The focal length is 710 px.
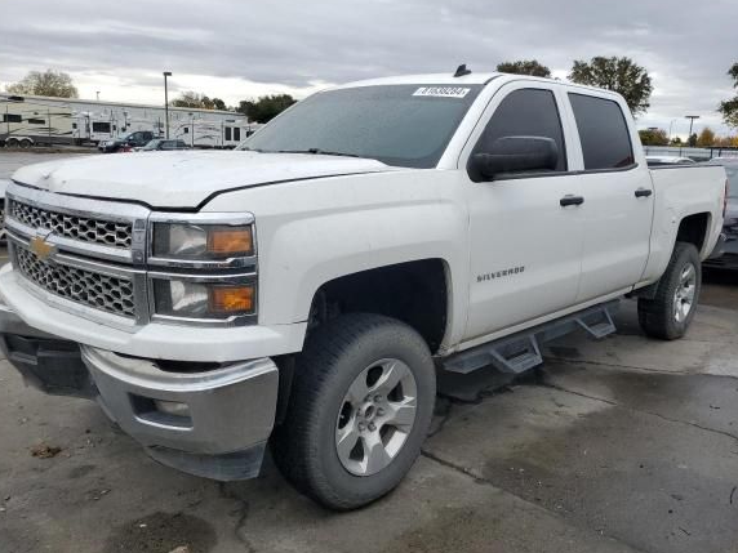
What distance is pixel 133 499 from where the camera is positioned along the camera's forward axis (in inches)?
132

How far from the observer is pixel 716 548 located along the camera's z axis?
9.80 ft

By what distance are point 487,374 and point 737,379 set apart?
188 centimetres

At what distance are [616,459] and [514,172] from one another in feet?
5.43

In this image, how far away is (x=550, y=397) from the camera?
15.6ft

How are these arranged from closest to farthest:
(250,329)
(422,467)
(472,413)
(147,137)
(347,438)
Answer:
(250,329) < (347,438) < (422,467) < (472,413) < (147,137)

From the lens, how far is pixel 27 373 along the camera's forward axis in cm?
327

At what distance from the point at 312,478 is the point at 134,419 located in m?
0.76

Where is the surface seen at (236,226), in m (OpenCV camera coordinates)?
(-0.47, -0.18, 2.55)

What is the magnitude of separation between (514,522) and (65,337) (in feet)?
6.82

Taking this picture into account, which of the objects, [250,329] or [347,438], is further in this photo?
[347,438]

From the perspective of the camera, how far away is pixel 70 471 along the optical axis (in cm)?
361

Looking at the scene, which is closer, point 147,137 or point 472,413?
point 472,413

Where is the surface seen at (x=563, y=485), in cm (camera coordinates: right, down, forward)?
(97, 104, 353)

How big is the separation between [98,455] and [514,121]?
293 cm

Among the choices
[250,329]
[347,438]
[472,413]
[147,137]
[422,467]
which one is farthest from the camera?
[147,137]

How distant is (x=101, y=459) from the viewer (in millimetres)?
3740

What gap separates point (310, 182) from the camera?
111 inches

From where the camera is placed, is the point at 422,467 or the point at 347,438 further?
the point at 422,467

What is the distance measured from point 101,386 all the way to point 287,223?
0.96 m

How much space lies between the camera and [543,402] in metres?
4.67

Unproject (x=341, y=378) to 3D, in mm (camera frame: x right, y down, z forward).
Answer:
(-114, 421, 2934)

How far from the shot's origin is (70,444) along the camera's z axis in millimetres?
3915
